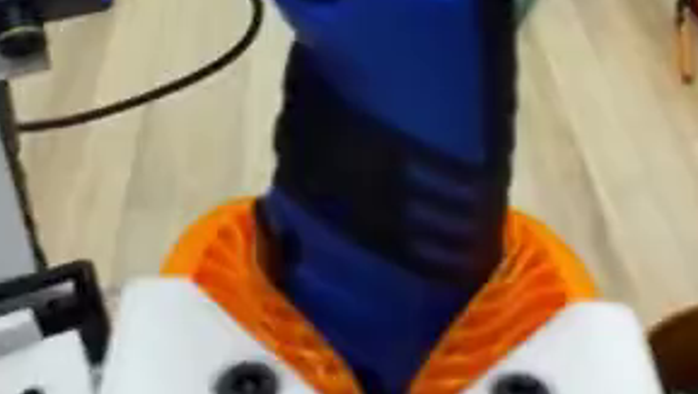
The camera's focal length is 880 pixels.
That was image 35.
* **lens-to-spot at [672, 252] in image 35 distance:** 0.638 meters
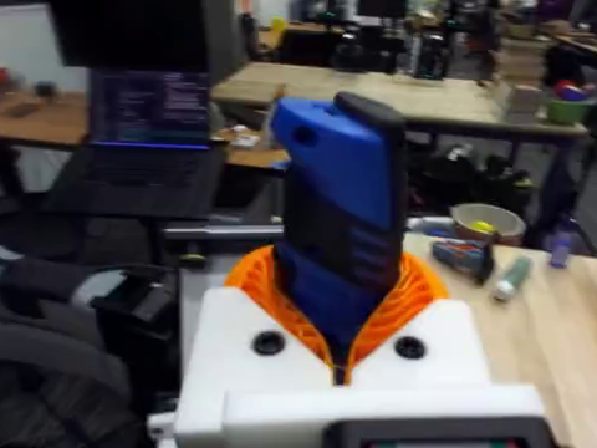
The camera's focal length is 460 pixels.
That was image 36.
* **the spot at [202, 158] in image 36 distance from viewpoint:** 1.152 meters
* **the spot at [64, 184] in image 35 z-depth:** 0.700 meters
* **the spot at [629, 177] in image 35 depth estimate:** 0.695 meters
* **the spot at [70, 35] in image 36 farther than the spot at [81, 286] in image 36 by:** 1.405 meters
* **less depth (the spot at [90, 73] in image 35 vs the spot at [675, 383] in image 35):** the spot at [675, 383] in image 35
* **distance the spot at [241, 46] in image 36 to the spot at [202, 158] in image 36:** 2.302 meters
